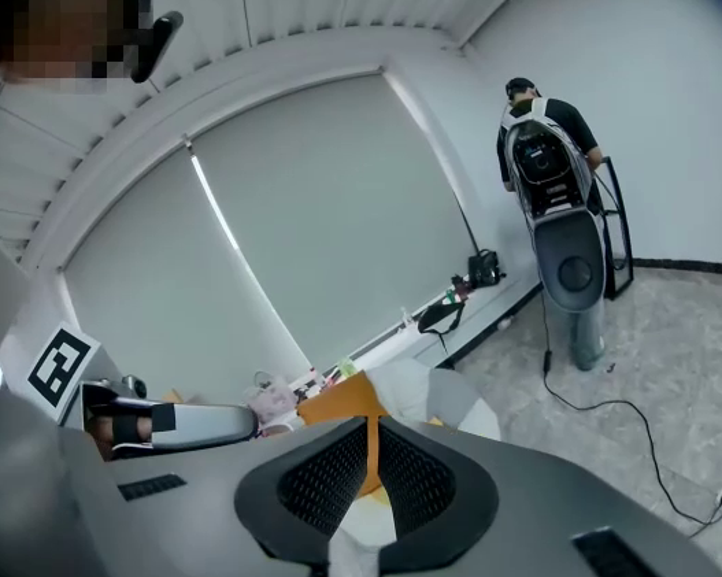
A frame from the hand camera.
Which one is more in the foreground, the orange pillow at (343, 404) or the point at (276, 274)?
The orange pillow at (343, 404).
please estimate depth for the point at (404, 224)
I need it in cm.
162.0 cm.
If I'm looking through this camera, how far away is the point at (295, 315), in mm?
1417 mm.
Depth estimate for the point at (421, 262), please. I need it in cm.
165.8 cm.
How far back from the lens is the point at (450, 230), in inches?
68.5 in.
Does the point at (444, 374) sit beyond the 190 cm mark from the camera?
No.
